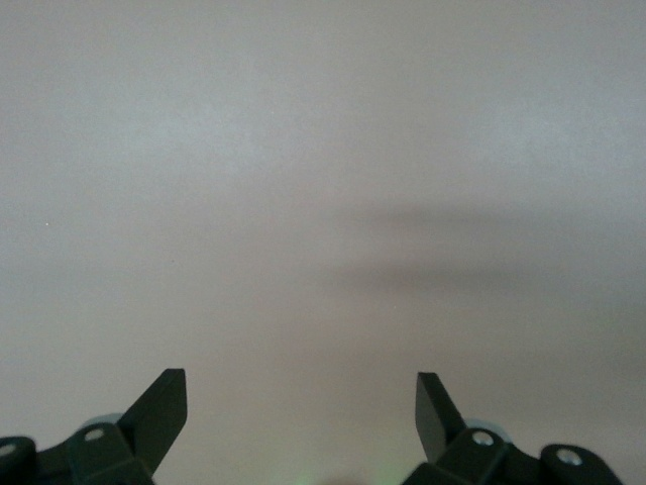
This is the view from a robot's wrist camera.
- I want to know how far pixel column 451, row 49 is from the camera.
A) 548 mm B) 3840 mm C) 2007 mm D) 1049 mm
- A)
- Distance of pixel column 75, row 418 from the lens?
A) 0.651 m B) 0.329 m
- A)
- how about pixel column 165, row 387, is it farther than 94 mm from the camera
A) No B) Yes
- B)
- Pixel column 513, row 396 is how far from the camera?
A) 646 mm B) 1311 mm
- A)
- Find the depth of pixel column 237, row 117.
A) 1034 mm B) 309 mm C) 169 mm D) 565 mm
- D)
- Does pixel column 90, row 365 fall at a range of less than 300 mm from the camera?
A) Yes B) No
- B)
